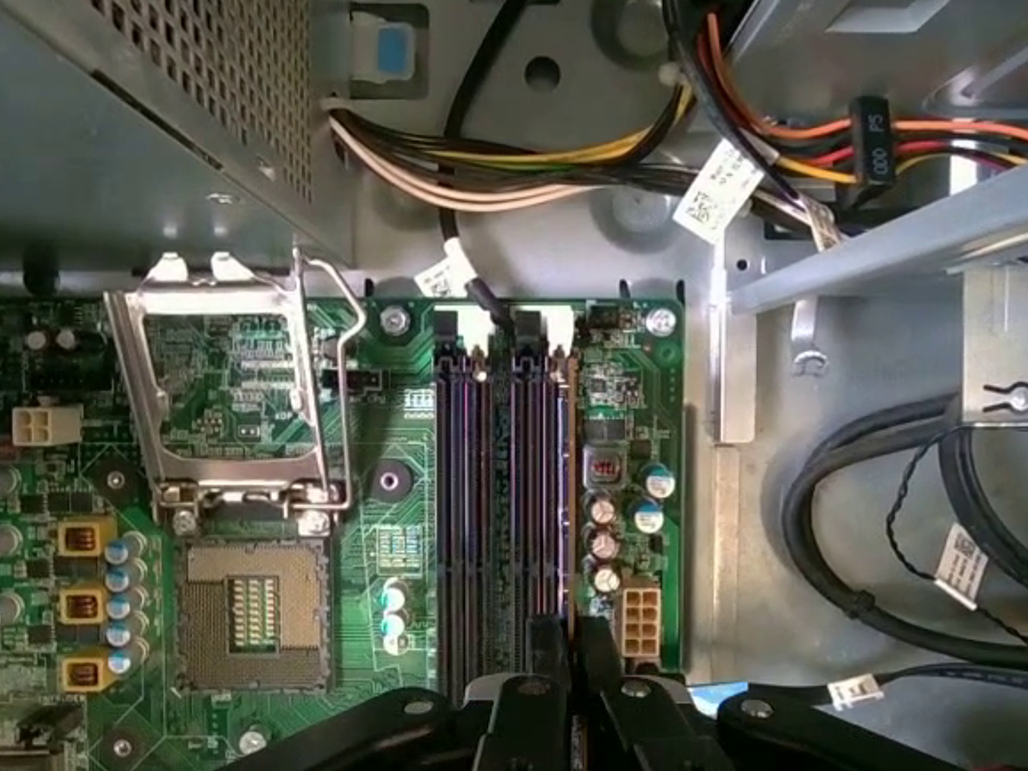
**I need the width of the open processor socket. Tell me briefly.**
Around 39 mm, I'd say.

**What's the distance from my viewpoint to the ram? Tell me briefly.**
Estimated at 183 mm.

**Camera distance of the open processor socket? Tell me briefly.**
Looks like 192 mm.

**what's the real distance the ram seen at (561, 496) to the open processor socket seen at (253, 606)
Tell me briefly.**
90 mm

